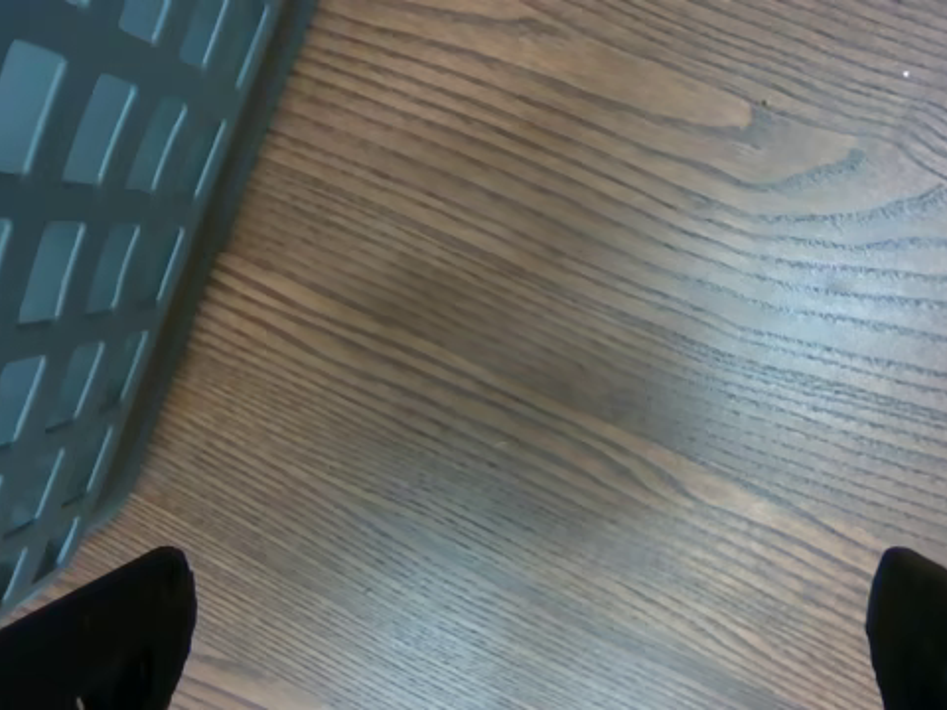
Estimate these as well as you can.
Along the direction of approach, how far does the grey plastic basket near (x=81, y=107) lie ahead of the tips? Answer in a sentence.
The gripper's remaining advance to be level with the grey plastic basket near (x=81, y=107) is 82 millimetres.

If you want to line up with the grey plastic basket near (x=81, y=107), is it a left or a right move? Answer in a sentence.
With the gripper as reference, the grey plastic basket near (x=81, y=107) sits to the left.

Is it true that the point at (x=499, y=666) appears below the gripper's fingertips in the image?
Yes.

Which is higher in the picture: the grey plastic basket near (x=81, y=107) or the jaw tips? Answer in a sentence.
The grey plastic basket near (x=81, y=107) is higher in the picture.

